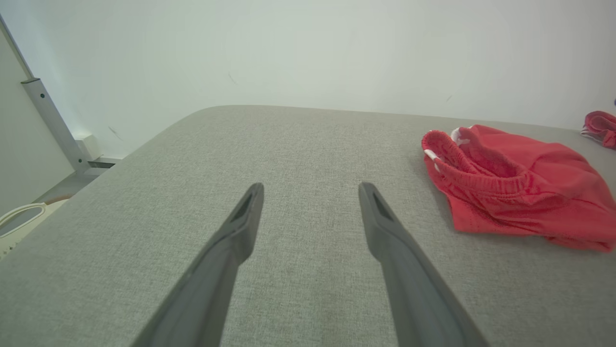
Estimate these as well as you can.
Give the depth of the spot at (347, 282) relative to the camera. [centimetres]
18.8
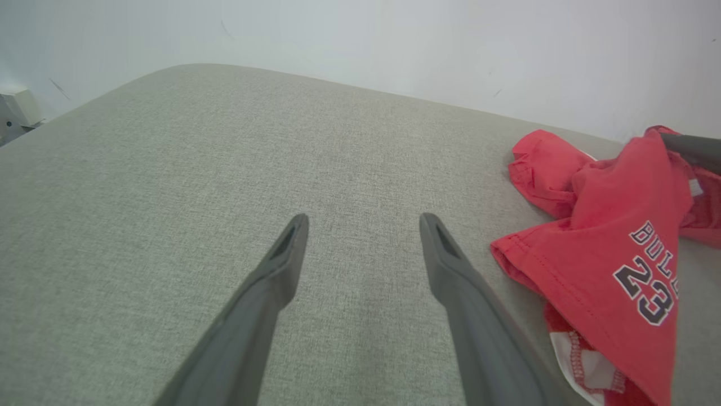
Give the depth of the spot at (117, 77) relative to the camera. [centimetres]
61.4
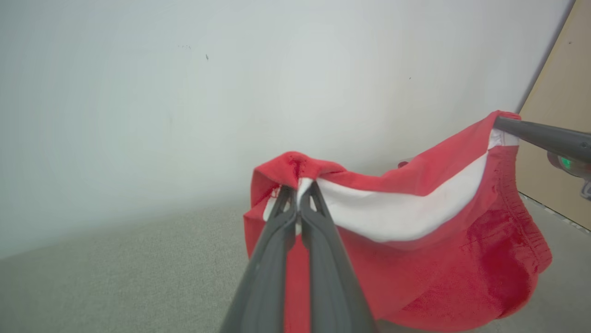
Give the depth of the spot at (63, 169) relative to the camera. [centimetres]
40.2
